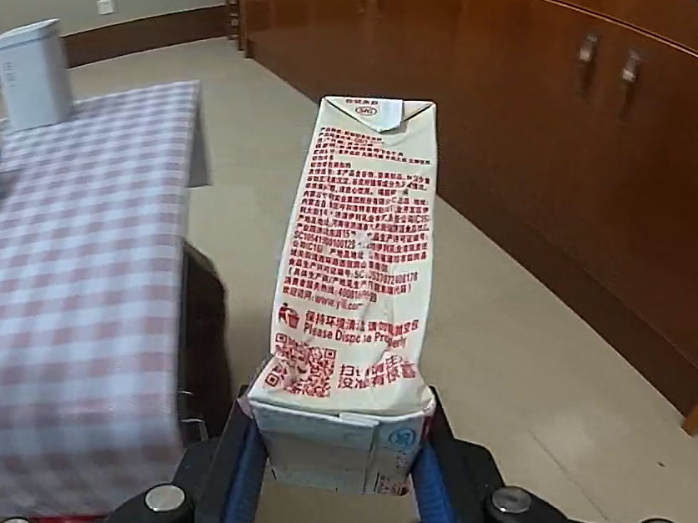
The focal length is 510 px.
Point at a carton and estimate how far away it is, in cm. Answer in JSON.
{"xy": [339, 399], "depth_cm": 9.8}
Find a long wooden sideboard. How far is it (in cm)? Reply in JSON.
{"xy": [650, 83], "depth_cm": 63.1}
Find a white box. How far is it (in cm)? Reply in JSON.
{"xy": [29, 61], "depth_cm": 48.9}
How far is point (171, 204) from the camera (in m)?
0.385
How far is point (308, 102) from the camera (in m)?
1.800
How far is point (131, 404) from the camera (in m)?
0.237
